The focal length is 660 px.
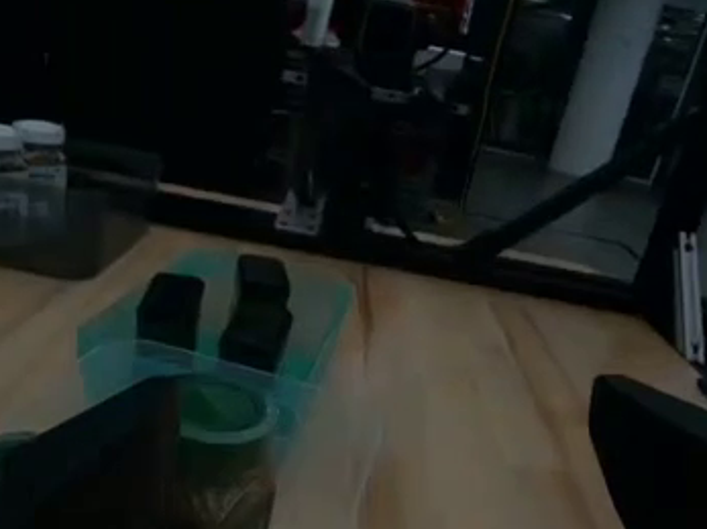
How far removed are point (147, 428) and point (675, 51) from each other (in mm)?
4917

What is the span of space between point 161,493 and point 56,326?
43.4 cm

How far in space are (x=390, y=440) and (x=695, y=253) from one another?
0.496 meters

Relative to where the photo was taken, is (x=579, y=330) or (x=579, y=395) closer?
(x=579, y=395)

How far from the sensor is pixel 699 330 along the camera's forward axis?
70.4 cm

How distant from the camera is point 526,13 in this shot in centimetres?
436.8

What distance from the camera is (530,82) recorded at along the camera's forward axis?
4.513 meters

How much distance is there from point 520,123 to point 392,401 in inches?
173.13

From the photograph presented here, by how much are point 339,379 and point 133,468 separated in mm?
414

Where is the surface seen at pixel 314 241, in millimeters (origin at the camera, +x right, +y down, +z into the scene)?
(-45, -27, 767)

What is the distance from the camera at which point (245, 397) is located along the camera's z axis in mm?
233

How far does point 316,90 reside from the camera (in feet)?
1.847

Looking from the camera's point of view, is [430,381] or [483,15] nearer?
[430,381]

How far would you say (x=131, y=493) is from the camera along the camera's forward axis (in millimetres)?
83

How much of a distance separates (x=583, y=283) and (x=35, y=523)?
0.805 metres

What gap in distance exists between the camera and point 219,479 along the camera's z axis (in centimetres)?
20.8

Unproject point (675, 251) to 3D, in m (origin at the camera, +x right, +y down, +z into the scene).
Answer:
(0.361, -0.014, 0.750)

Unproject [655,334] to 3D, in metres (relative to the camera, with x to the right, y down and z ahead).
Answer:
(0.331, 0.078, 0.729)

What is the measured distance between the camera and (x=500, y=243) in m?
0.782

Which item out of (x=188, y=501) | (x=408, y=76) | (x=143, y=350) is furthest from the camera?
(x=408, y=76)

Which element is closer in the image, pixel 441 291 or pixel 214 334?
pixel 214 334

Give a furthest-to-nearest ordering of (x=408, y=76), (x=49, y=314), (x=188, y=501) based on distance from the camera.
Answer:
(x=408, y=76) > (x=49, y=314) > (x=188, y=501)

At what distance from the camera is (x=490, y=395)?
51.5 centimetres
